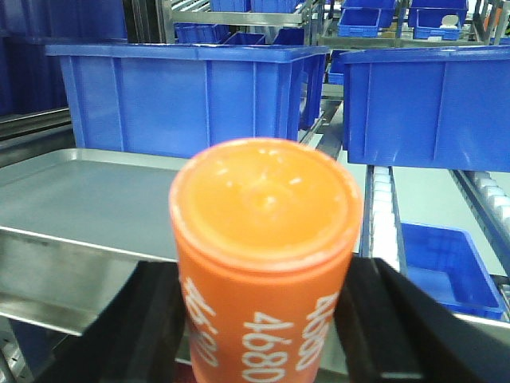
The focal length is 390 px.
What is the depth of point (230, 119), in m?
0.536
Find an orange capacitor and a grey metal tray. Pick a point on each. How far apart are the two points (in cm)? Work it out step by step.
Orange capacitor: at (267, 207), depth ≈ 8.9 cm
Grey metal tray: at (80, 192), depth ≈ 47.1 cm
Gap in the image plane ≈ 21.1 cm
Depth gap = 47.1 - 8.9 = 38.2 cm
Straight-line distance = √(gap in the image plane² + depth gap²) = √(21.1² + 38.2²) = 43.6 cm
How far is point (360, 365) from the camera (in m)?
0.084
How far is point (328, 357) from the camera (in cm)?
29.0
